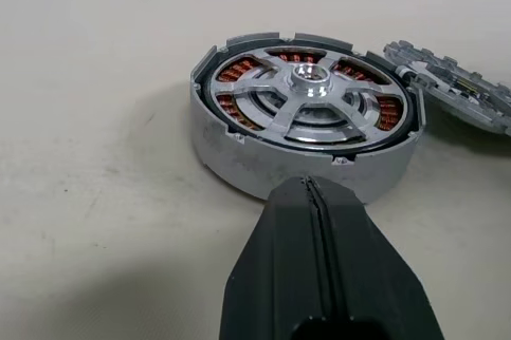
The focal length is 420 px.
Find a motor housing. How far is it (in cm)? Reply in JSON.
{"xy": [249, 161], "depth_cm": 14.0}
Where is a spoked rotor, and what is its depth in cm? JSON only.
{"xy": [307, 91], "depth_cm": 16.1}
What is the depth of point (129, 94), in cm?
18.6
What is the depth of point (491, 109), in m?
0.187
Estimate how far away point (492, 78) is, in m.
0.248
